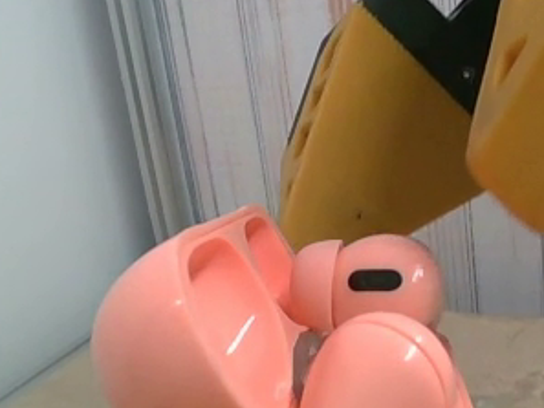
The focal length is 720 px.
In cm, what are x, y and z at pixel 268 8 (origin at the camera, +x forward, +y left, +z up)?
(77.1, 0.2, 20.9)

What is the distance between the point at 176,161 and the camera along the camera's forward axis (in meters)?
0.884

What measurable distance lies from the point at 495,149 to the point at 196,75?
78.0cm

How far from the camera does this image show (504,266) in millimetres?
726

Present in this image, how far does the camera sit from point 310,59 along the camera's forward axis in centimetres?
76.5

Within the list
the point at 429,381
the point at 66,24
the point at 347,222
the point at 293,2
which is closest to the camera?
the point at 429,381

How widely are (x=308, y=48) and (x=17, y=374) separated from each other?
465mm

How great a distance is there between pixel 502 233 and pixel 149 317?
69.0 centimetres

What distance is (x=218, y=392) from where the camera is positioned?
71 millimetres

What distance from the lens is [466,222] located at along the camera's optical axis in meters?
0.731

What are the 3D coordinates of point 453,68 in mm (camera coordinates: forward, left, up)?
(172, -45, 33)

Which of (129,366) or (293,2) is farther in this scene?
(293,2)

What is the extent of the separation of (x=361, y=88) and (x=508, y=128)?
0.282 feet

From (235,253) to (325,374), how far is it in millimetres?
18

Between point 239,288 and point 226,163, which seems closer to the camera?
point 239,288

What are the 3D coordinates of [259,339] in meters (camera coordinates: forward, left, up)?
(0.079, 0.001, -0.015)

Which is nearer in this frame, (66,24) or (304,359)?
(304,359)

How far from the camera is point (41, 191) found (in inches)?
32.41

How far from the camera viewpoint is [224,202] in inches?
34.46

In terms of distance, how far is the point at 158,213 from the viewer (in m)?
0.904

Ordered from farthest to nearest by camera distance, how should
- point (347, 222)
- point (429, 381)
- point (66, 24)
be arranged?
point (66, 24) → point (347, 222) → point (429, 381)

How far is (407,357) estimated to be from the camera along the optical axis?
0.072 metres

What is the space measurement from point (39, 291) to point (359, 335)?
799 millimetres
